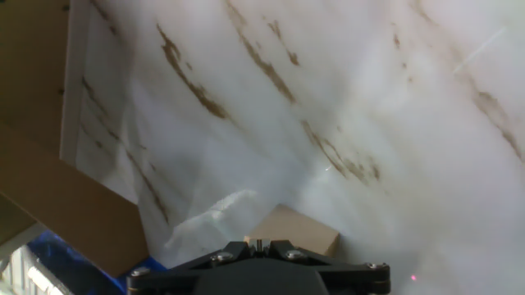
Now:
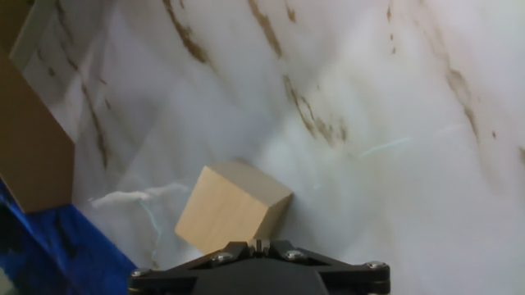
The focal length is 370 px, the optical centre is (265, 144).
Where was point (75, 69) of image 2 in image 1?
[117, 139]
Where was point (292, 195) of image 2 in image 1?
[339, 236]
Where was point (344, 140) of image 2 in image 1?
[377, 177]
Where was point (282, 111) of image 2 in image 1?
[309, 155]
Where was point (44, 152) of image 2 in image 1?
[113, 222]
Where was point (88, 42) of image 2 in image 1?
[120, 113]
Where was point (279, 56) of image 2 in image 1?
[292, 102]
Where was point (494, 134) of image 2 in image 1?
out of view
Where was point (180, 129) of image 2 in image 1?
[220, 182]
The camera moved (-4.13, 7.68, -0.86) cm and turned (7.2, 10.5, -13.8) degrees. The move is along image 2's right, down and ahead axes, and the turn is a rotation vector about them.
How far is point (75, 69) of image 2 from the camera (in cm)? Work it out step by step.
Match in image 1: (117, 139)
Lens distortion: small
Corrected for the turn = (117, 139) rotated by (-7.2, -10.5, 13.8) degrees = (32, 140)
Parallax in y = 140 − 69 = 71 px
Pixels from centre = 140 − 144 = -4 px
Depth = (focal length × move down − pixels from centre × move ahead) ÷ parallax = (370 × 7.68 − (-4) × (-0.86)) ÷ 71 = (2841.6 − 3.44) ÷ 71 = 2838.16 ÷ 71 = 40.0 cm
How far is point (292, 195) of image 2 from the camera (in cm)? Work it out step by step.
Match in image 1: (339, 236)
Lens distortion: small
Corrected for the turn = (339, 236) rotated by (-7.2, -10.5, 13.8) degrees = (242, 293)
Parallax in y = 293 − 195 = 98 px
Pixels from centre = 293 − 144 = 149 px
Depth = (focal length × move down − pixels from centre × move ahead) ÷ parallax = (370 × 7.68 − 149 × (-0.86)) ÷ 98 = (2841.6 − (-128.14)) ÷ 98 = 2969.74 ÷ 98 = 30.3 cm
